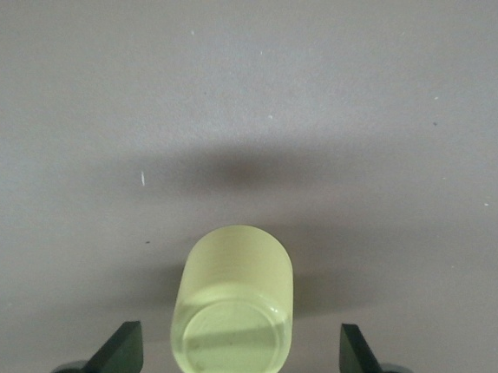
how far the yellow cup from gripper fingers
1.4 cm
